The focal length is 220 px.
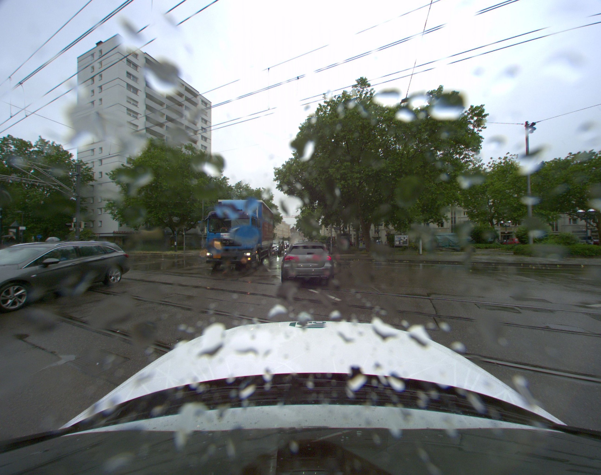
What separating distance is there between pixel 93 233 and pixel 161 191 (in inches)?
769

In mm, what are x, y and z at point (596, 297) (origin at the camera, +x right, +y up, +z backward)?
(7313, -1519, -5628)

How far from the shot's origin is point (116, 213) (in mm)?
43843

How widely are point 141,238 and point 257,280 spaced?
189 ft

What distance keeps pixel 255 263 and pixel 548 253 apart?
2309 centimetres

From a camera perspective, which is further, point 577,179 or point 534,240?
point 577,179

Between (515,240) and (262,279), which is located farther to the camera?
(515,240)

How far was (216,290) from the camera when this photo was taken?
416 inches

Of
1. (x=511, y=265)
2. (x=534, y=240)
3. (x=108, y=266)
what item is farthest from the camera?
(x=534, y=240)

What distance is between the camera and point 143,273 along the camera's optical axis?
10.2 m

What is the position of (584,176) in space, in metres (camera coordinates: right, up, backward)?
(45.95, 9.64, -36.98)

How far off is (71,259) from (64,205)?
5965 centimetres

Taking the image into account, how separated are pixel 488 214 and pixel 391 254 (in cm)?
3255

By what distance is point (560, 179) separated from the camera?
1502 inches

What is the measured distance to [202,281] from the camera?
8.18 metres

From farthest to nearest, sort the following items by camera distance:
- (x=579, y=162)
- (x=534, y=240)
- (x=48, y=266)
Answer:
1. (x=579, y=162)
2. (x=534, y=240)
3. (x=48, y=266)

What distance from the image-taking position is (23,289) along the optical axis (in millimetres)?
5143

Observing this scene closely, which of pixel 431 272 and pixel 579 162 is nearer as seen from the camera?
pixel 431 272

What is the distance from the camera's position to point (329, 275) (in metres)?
7.05

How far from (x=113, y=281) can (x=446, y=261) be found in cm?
1914

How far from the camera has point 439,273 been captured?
33.5ft

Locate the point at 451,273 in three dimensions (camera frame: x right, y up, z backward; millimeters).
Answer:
(6510, -1640, -9947)

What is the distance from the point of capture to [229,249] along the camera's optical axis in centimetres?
1095
